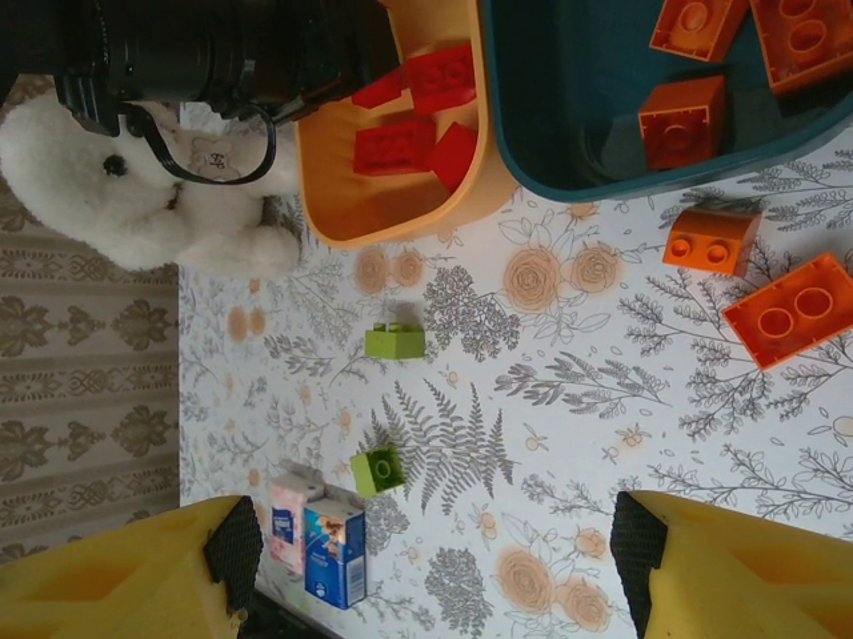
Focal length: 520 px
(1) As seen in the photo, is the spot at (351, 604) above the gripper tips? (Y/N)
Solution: N
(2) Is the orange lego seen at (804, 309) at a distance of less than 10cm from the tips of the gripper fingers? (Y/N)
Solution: N
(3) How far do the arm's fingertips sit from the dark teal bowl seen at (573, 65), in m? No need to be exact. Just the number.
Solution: 0.29
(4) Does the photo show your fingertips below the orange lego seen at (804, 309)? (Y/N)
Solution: Y
